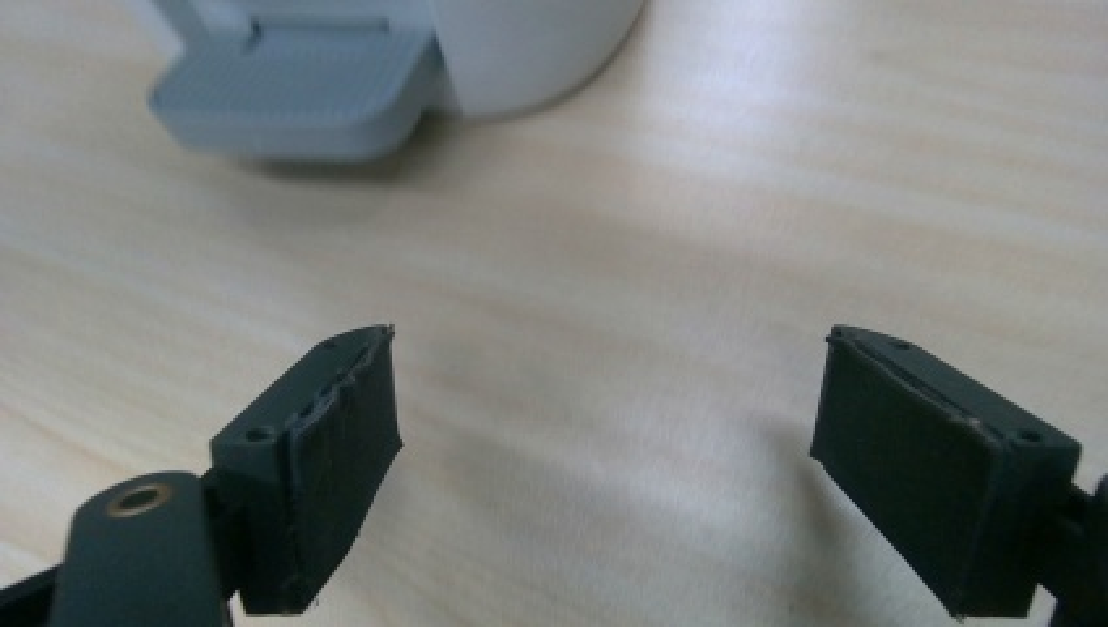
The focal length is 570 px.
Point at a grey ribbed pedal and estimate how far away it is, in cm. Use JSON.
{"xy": [309, 92], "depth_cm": 13.0}
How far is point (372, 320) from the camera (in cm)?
13.9
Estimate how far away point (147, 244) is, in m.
0.158
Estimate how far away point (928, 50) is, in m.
0.170
